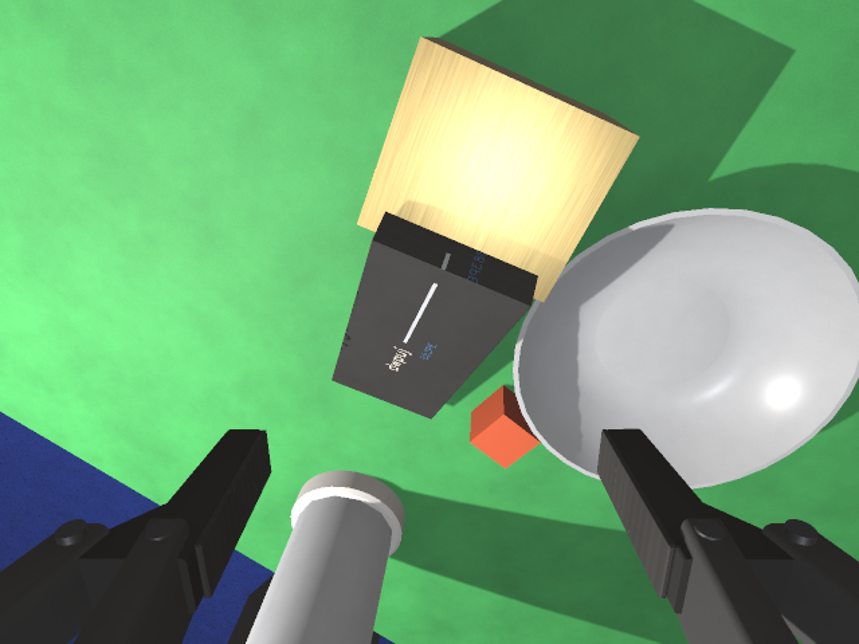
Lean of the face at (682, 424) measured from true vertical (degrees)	54
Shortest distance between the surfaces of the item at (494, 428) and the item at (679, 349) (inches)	0.3
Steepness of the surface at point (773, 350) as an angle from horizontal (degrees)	36
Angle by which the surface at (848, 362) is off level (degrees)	60
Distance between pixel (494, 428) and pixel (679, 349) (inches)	4.9
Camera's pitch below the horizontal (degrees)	61
